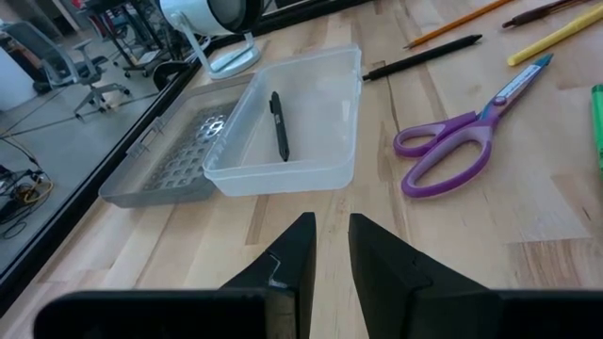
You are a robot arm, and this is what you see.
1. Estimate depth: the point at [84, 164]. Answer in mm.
roughly 2733 millimetres
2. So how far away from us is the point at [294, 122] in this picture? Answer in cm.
roughly 35.0 centimetres
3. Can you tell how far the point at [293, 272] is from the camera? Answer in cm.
roughly 6.4 centimetres
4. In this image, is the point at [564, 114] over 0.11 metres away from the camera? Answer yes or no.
yes
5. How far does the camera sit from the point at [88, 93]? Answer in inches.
roughly 149.1 inches
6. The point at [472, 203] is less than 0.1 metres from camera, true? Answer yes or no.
no
